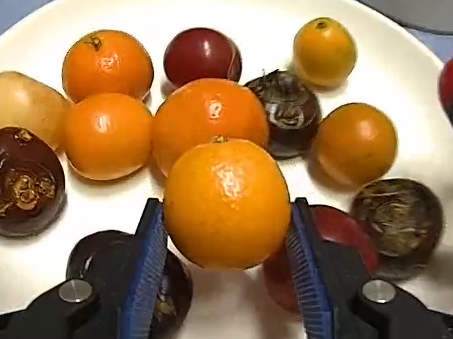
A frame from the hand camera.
> Scanning the photo bottom row first and moving up, which gets encountered later, the big orange near (225, 208) or the red fruit near (198, 52)?
the red fruit
> If someone viewed this photo upside down, would the red fruit near (198, 52) look higher than the big orange near (225, 208) to them?
no
> Would the red fruit near (198, 52) need a longer hook than the big orange near (225, 208) to pull it in to the camera?
yes
> Which would a lidar pulse from the camera bounce back from later: the red fruit near (198, 52) or the big orange near (225, 208)?
the red fruit
